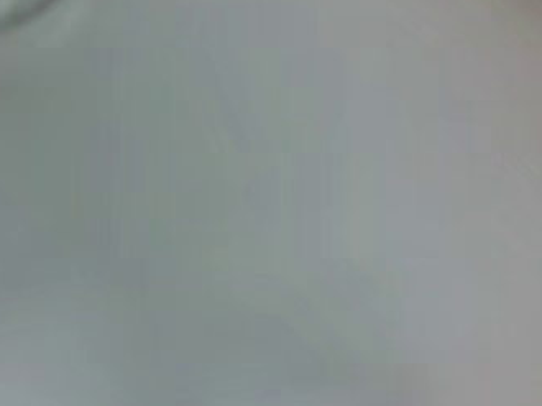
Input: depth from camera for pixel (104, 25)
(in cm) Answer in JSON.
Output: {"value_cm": 32.1}
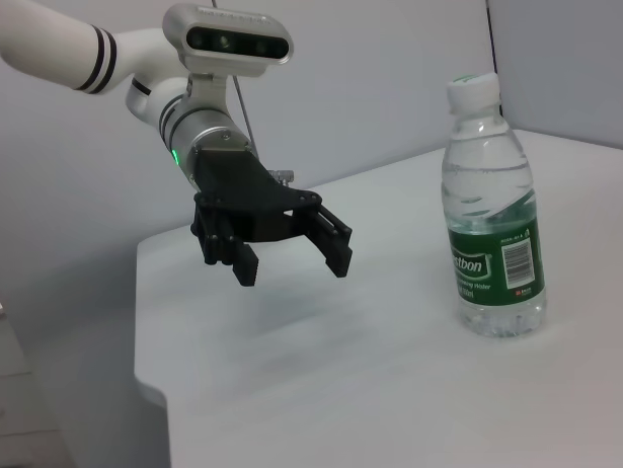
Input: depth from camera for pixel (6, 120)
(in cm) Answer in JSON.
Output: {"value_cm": 78.2}
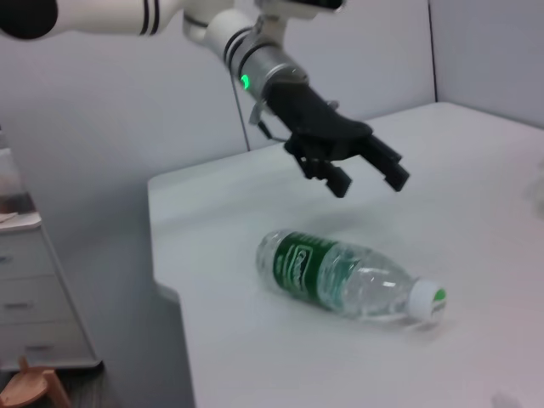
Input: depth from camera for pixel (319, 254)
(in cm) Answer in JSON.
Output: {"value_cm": 44.3}
